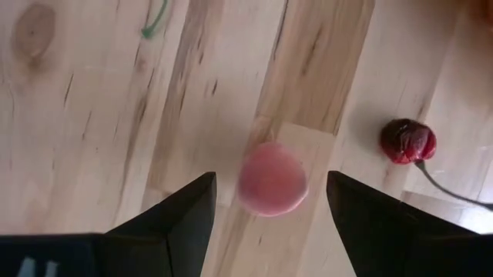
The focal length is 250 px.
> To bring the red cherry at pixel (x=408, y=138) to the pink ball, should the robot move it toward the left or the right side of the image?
Left
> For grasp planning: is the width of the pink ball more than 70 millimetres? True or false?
False
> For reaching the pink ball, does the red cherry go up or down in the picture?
Down
